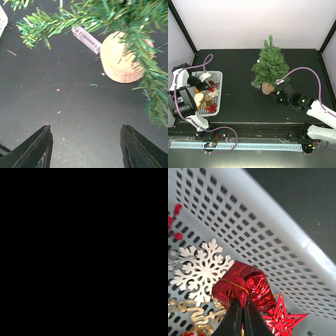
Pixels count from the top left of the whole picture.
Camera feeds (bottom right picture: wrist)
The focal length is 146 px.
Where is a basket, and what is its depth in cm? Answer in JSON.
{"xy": [290, 242], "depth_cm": 12.0}
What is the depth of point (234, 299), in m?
0.09
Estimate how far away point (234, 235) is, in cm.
16.2
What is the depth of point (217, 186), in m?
0.11
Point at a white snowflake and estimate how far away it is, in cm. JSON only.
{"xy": [200, 271], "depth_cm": 18.8}
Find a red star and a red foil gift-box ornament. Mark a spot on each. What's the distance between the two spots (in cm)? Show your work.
Red star: at (283, 321), depth ~ 21.0 cm
Red foil gift-box ornament: at (246, 284), depth ~ 9.2 cm
Difference in the image plane ~ 9.5 cm
Depth difference = 21.0 - 9.2 = 11.8 cm
Distance = sqrt(difference in the image plane**2 + depth difference**2) = sqrt(9.5**2 + 11.8**2) = 15.1 cm
